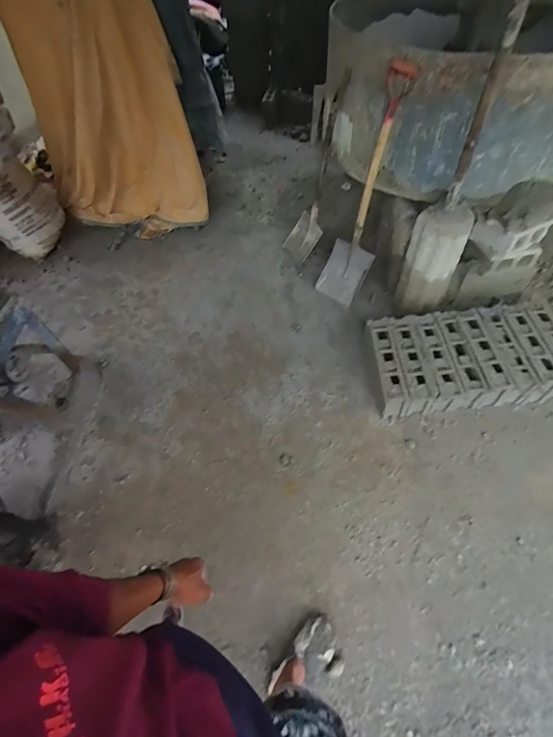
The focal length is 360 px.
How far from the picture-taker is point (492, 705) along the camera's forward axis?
41.81 inches

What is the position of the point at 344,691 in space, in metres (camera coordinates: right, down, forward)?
(0.203, 0.969, 1.077)

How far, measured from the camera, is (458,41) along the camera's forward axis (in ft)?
5.785

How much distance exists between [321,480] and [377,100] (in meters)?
1.571

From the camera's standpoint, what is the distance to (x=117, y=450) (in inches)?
65.33

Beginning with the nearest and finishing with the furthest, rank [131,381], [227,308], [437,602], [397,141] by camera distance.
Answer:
[437,602] → [397,141] → [131,381] → [227,308]

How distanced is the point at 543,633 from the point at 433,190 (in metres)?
1.688

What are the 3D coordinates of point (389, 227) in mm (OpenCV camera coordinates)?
(625, -781, 1984)

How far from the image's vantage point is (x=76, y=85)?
215.6cm

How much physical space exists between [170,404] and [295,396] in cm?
59.1

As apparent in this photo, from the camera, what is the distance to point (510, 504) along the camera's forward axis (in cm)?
136.8

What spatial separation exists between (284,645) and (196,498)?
58.6 cm

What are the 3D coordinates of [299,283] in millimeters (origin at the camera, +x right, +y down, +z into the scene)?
(135, -507, 2145)

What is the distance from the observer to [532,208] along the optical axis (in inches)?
61.42

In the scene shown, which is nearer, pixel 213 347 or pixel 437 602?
pixel 437 602

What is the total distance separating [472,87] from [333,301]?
104.9 cm

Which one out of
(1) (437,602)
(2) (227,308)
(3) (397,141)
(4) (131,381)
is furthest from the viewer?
(2) (227,308)

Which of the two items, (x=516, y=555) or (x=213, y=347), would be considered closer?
(x=516, y=555)

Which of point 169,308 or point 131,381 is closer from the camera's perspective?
point 131,381

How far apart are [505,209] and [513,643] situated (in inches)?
65.25

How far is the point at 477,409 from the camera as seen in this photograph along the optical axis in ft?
5.209

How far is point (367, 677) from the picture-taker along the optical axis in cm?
111.0

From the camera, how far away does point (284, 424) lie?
160.0 centimetres
